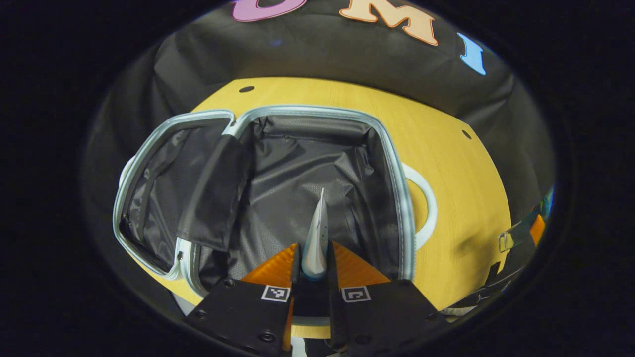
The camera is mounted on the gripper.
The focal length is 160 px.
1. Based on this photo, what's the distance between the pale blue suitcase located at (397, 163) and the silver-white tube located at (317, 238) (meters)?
0.138 meters
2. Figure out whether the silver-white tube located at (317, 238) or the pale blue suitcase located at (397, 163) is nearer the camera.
the silver-white tube
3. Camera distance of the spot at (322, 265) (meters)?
0.102 meters
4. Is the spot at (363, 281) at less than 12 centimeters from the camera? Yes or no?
yes
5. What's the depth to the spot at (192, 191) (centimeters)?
13.5 centimeters
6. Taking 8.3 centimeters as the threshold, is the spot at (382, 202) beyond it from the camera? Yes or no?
yes
